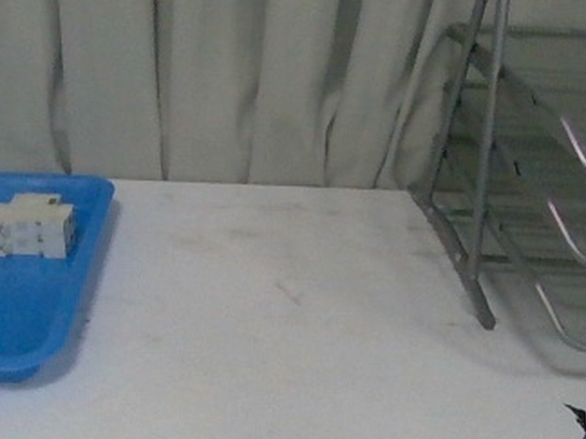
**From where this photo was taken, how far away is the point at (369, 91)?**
76.3 cm.

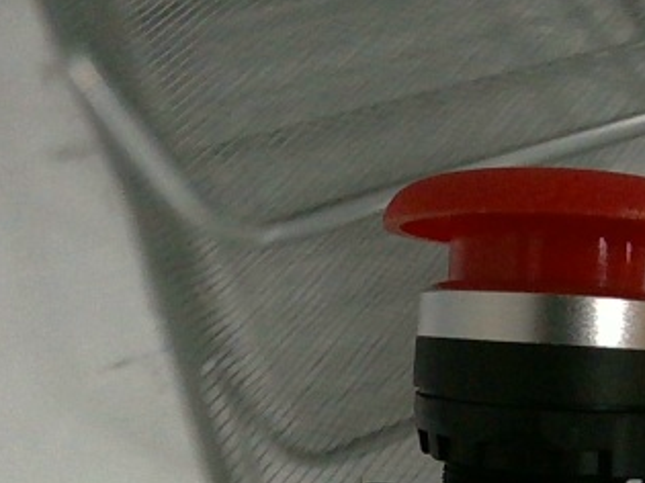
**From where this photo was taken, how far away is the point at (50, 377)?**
34.1 cm.

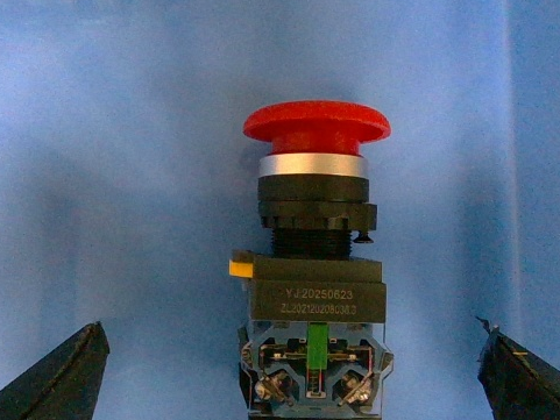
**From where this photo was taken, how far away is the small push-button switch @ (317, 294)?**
10.2 cm.

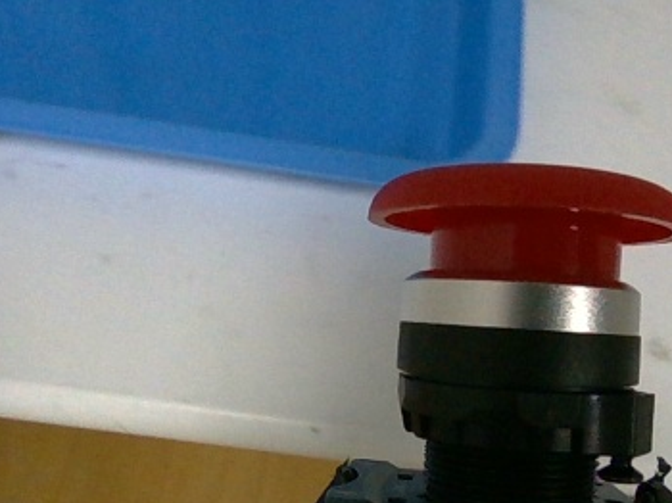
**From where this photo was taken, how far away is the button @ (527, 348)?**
7.7 cm.

